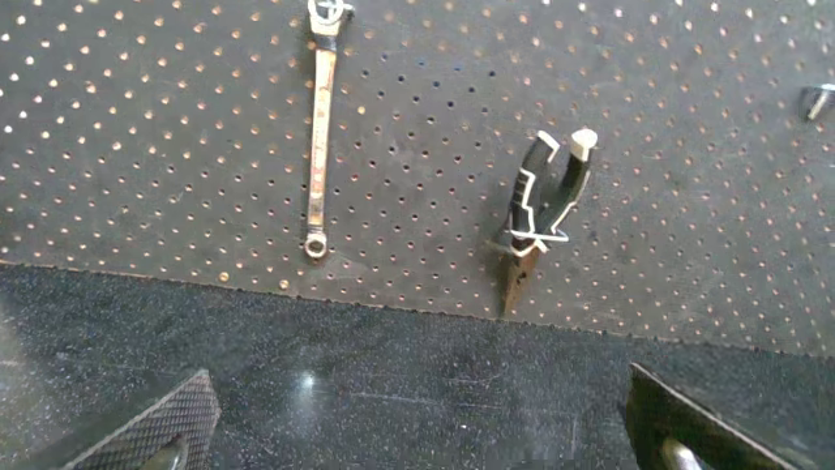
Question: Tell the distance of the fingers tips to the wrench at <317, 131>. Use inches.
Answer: 10.0

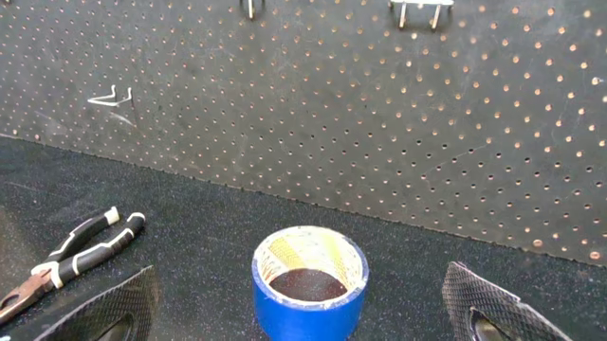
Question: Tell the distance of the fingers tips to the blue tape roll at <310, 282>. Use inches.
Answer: 8.1

